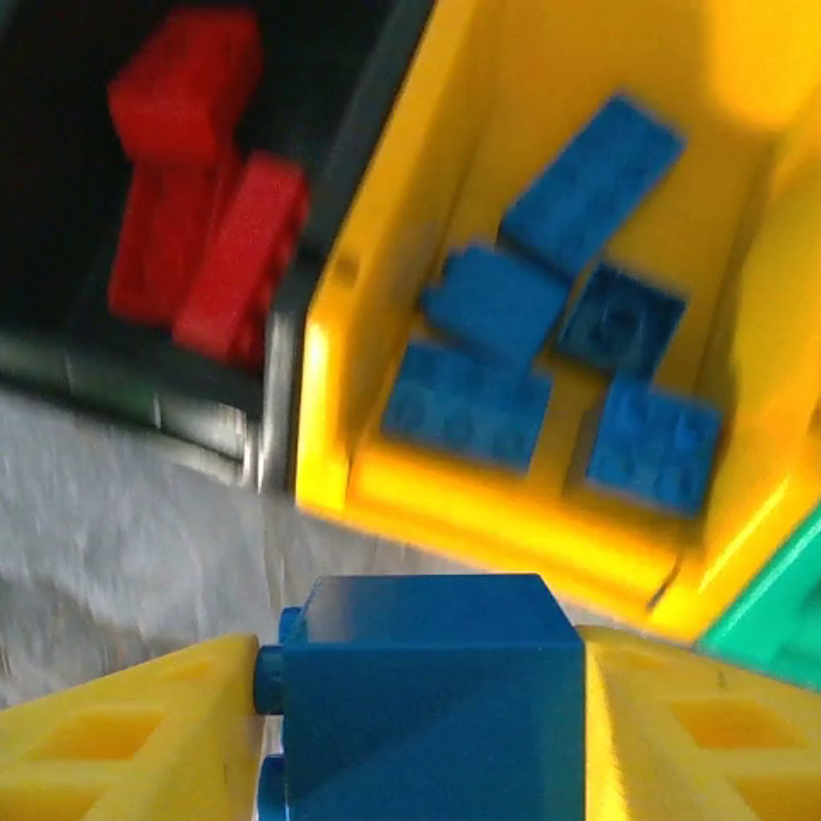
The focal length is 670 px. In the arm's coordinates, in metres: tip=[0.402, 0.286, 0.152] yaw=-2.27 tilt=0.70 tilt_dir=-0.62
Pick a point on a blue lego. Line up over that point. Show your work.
Blue lego: at (425, 685)
Going straight down, the gripper lands at: (416, 664)
Gap right in the image ≈ 0.001 m
Gap up in the image ≈ 0.000 m
Image right, in the arm's axes = (cos(yaw), sin(yaw)) = (cos(-2.27), sin(-2.27)) = (-0.644, -0.765)
Image up, in the arm's axes = (-sin(yaw), cos(yaw)) = (0.765, -0.644)
Move = gap right * image right + gap up * image up = 0.001 * (-0.644, -0.765) + 0.000 * (0.765, -0.644) = (-0.001, -0.001) m
New position = tip + move = (0.402, 0.286) + (-0.001, -0.001) = (0.401, 0.285) m
Length of the move = sqrt((-0.001)^2 + (-0.001)^2) = 0.001 m
Already lined up (within 0.02 m)? 0.001 < 0.02, so yes
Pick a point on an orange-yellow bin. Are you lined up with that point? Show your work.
Orange-yellow bin: at (493, 513)
Going straight down, the gripper lands at: (416, 664)
Gap right in the image ≈ 0.015 m
Gap up in the image ≈ 0.030 m
Image right, in the arm's axes = (cos(yaw), sin(yaw)) = (cos(-2.27), sin(-2.27)) = (-0.644, -0.765)
Image up, in the arm's axes = (-sin(yaw), cos(yaw)) = (0.765, -0.644)
Move = gap right * image right + gap up * image up = 0.015 * (-0.644, -0.765) + 0.030 * (0.765, -0.644) = (0.013, -0.031) m
New position = tip + move = (0.402, 0.286) + (0.013, -0.031) = (0.415, 0.255) m
Length of the move = sqrt(0.013^2 + (-0.031)^2) = 0.034 m
Lined up (within 0.02 m)? 0.034 >= 0.02, so no
